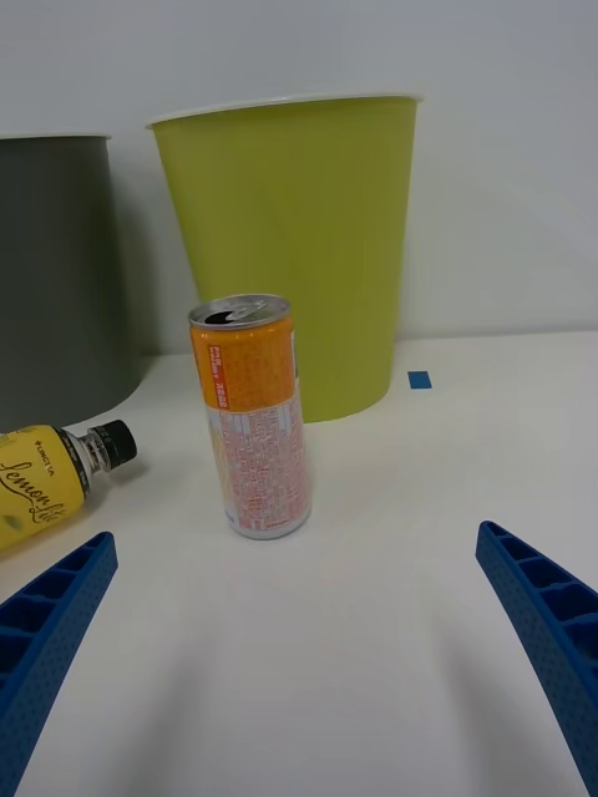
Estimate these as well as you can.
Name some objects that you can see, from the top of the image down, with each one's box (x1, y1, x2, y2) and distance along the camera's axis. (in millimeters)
1. yellow-green trash bin: [150, 95, 419, 421]; 315 mm
2. dark gray trash bin: [0, 134, 140, 432]; 420 mm
3. orange beverage can: [189, 294, 310, 539]; 227 mm
4. blue tape square: [407, 371, 432, 390]; 458 mm
5. yellow plastic bottle: [0, 421, 137, 550]; 287 mm

